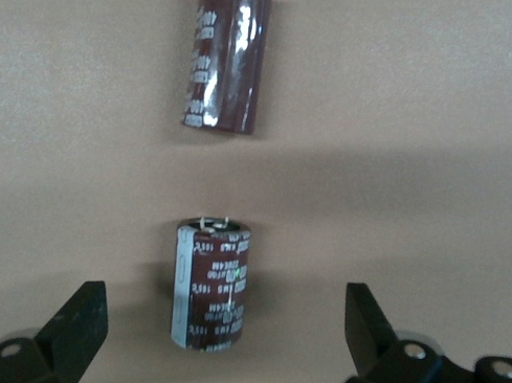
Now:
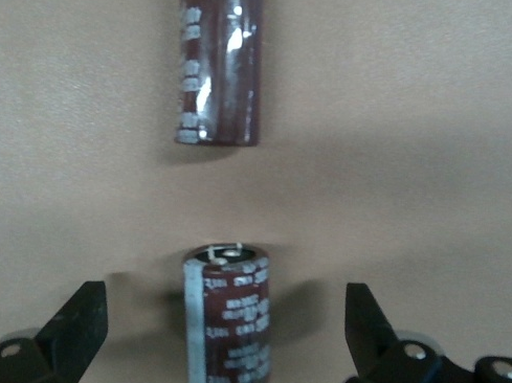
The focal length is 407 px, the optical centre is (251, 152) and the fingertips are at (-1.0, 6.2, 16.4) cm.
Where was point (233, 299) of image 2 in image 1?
[217, 262]
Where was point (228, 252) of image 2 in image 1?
[217, 225]
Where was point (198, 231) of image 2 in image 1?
[191, 205]
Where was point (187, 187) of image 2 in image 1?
[187, 166]
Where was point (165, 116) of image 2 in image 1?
[174, 101]
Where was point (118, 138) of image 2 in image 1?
[131, 116]
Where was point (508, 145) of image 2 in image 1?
[467, 161]
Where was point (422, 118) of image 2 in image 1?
[395, 128]
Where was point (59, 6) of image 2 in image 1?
out of view
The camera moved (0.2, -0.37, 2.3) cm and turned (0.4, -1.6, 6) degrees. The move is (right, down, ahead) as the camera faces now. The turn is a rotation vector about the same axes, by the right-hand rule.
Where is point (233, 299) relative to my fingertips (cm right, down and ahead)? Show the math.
Same point in image 1: (217, 262)
Lens distortion: small
Without the rotation = (217, 262) rotated by (-0.4, 1.6, -6) degrees = (240, 267)
Disparity in y = 267 - 299 = -32 px
Pixels from centre = 267 - 152 = 115 px
Depth = (focal length · move down - pixels from centre · move ahead) / disparity = (407 · (-0.37) - 115 · 2.3) / (-32) = (-150.59 - 264.5) / (-32) = -415.09 / (-32) = 13.0 cm
Right of the camera = (x - centre x) · depth / focal length = (233 - 251) · 13.0 / 407 = -0.6 cm
Down from the camera = (y - centre y) · depth / focal length = (299 - 152) · 13.0 / 407 = 4.7 cm
From the fingertips = (right, down, depth) - fingertips = (-0.6, 4.7, 13.0) - (-1.0, 6.2, 16.4) = (0.4, -1.5, -3.4) cm
If I closed now, would that point be between the fingertips? maybe
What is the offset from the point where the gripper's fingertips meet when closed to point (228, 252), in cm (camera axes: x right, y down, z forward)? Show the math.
Same point in image 1: (217, 225)
Lens distortion: small
Without the rotation = (217, 225) rotated by (-0.4, 1.6, -6) degrees = (236, 230)
Disparity in y = 230 - 252 = -22 px
Pixels from centre = 230 - 152 = 78 px
Depth = (focal length · move down - pixels from centre · move ahead) / disparity = (407 · (-0.37) - 78 · 2.3) / (-22) = (-150.59 - 179.4) / (-22) = -329.99 / (-22) = 15.0 cm
Right of the camera = (x - centre x) · depth / focal length = (228 - 251) · 15.0 / 407 = -0.8 cm
Down from the camera = (y - centre y) · depth / focal length = (252 - 152) · 15.0 / 407 = 3.7 cm
From the fingertips = (right, down, depth) - fingertips = (-0.8, 3.7, 15.0) - (-1.0, 6.2, 16.4) = (0.2, -2.5, -1.4) cm
If I closed now, would that point be between the fingertips? no
